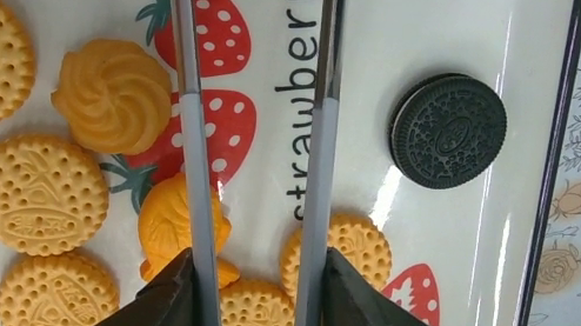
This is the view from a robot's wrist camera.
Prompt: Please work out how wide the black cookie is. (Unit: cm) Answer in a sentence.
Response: Side to side, the width of the black cookie is about 4.5 cm.

